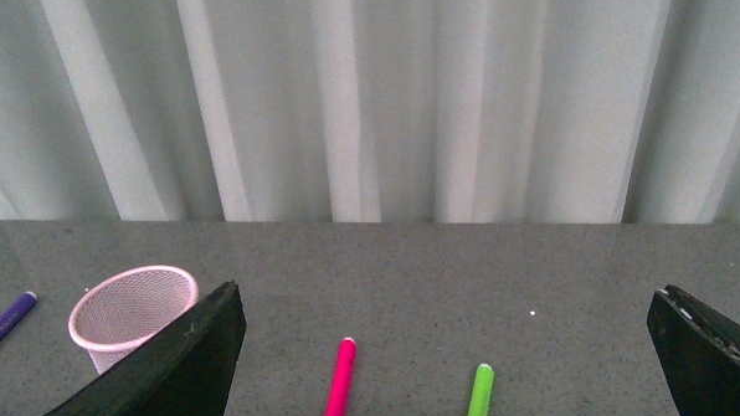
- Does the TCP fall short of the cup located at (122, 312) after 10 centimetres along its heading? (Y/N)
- Y
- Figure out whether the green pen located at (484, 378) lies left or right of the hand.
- right
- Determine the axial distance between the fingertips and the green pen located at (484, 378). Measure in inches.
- ~8.1 inches
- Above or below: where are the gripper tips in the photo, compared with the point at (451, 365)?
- above
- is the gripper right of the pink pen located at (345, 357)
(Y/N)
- Y
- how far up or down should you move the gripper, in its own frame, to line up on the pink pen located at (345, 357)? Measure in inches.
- down: 11.0 inches
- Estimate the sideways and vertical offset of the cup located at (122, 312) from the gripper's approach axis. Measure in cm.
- left: 23.8 centimetres, down: 22.4 centimetres
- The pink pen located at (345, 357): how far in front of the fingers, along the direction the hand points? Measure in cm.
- ~23.0 centimetres
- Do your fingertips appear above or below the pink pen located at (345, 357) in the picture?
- above
